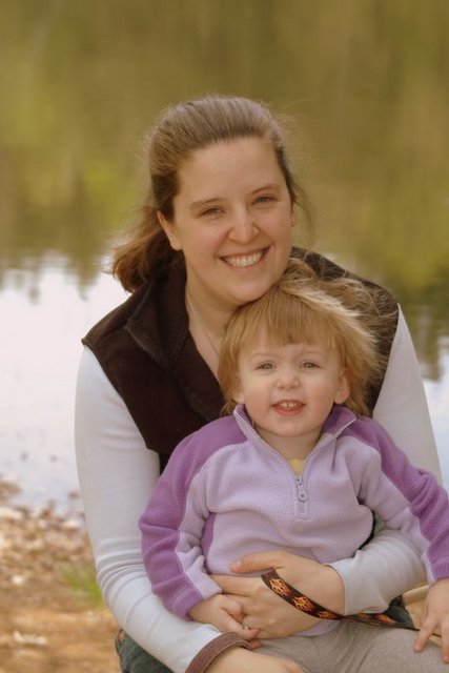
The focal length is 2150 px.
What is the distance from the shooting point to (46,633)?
666 centimetres

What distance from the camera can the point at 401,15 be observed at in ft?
93.6

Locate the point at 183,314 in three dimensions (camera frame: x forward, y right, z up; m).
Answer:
(4.33, -0.08, 0.04)

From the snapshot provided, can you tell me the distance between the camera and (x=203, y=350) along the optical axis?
14.1 ft

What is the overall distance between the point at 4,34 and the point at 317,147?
10.8m

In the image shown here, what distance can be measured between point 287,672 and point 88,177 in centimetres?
1322

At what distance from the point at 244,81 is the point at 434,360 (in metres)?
11.6

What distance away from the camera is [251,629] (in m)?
3.75

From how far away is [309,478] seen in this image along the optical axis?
3.80 metres

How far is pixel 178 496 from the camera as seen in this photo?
3.82m

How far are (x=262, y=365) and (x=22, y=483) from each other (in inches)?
196

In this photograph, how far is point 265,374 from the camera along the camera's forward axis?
3.86 metres

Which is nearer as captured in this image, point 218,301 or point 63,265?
point 218,301

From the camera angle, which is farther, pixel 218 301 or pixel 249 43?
pixel 249 43

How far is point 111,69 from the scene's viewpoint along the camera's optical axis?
24.5 m

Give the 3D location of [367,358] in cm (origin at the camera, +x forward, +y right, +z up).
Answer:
(405, 27, -4)

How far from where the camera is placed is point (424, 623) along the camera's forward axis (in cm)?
372

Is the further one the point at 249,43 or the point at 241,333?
the point at 249,43

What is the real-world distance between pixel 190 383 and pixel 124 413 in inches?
5.9

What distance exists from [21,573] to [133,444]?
333 cm

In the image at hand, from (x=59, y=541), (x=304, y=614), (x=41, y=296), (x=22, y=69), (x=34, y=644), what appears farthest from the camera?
(x=22, y=69)

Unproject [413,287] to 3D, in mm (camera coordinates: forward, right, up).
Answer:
(12547, 1103, 285)

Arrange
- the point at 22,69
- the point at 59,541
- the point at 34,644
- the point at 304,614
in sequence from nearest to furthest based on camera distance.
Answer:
1. the point at 304,614
2. the point at 34,644
3. the point at 59,541
4. the point at 22,69
